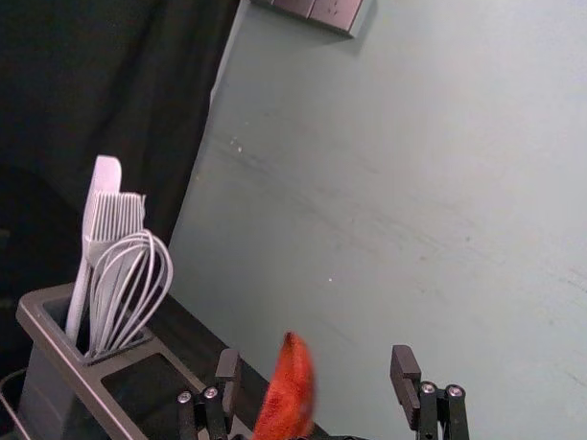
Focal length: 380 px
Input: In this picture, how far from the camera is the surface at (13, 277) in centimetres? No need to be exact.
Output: 48 cm
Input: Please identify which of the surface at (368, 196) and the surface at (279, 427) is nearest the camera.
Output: the surface at (279, 427)
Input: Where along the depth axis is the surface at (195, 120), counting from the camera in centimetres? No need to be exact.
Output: 85 cm
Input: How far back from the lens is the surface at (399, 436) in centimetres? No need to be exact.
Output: 72 cm
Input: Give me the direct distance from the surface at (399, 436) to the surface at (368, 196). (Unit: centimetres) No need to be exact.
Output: 47 cm
